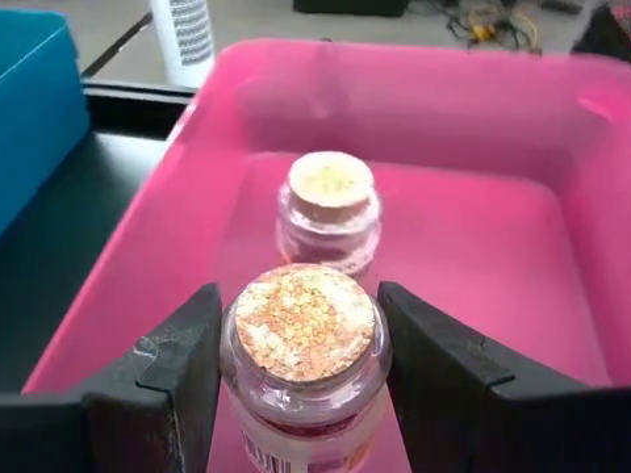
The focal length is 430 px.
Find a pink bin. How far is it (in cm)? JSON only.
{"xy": [522, 149], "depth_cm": 21.7}
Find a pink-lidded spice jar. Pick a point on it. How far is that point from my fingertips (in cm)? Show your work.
Where the fingertips would meet: pixel (309, 308), depth ≈ 10.9 cm
Pink-lidded spice jar: pixel (305, 348), depth ≈ 8.2 cm
Forward = object depth − fingertip depth = 8.2 − 10.9 = -2.7 cm
Right of the fingertips ≈ -0.3 cm
Down from the fingertips ≈ 0.3 cm
Straight-line distance = √(forward² + right² + down²) = √((-2.7)² + (-0.3)² + 0.3²) = 2.7 cm
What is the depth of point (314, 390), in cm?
8.0
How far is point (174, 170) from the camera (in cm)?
16.7
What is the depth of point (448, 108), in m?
0.211
